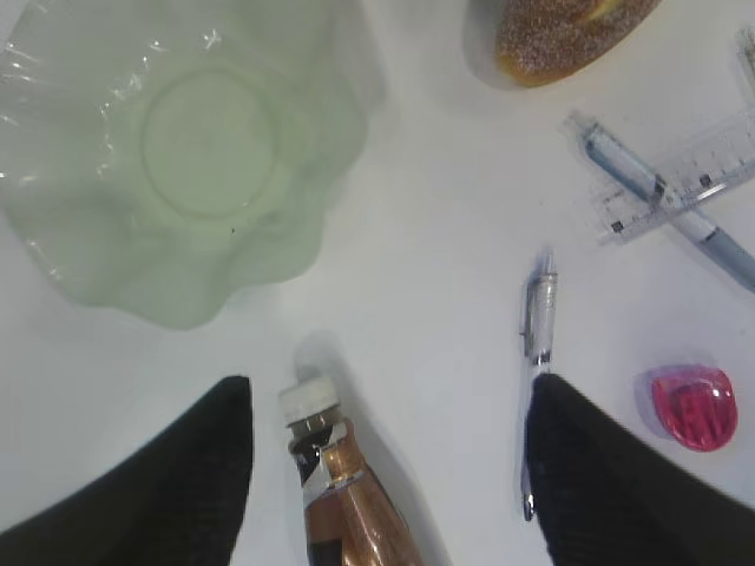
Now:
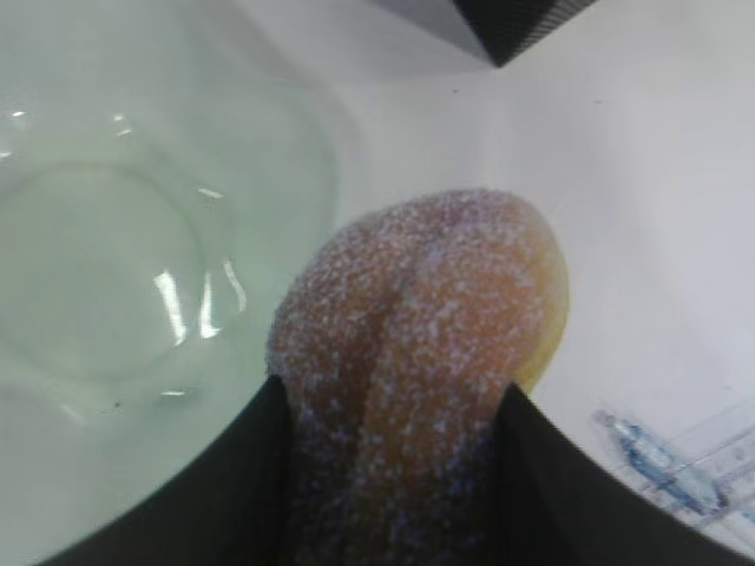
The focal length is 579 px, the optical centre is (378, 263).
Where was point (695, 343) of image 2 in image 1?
[649, 110]
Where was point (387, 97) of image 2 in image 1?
out of view
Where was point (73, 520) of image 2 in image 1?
[224, 306]
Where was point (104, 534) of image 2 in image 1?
on the gripper
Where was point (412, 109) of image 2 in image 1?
out of view
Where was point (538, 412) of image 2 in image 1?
on the gripper
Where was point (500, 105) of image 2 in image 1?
out of view
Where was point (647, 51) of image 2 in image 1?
out of view
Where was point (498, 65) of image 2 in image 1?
out of view
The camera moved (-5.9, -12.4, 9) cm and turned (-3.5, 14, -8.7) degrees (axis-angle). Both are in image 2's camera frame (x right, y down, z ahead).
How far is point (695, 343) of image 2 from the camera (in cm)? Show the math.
Same point in image 1: (649, 110)
Lens distortion: small
With the camera's turn undone = (649, 110) rotated by (3.5, -14, 8.7) degrees = (515, 116)
Parallax in y = 116 - 343 = -227 px
Pixels from centre = 116 - 263 = -147 px
Depth = (focal length × move down - pixels from centre × move ahead) / parallax = (579 × (-12.4) - (-147) × 9) / (-227) = (-7179.6 - (-1323)) / (-227) = -5856.6 / (-227) = 25.8 cm
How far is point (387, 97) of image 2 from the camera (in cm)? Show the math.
Same point in image 1: out of view, so can't triangulate
Depth ≈ 24.4 cm
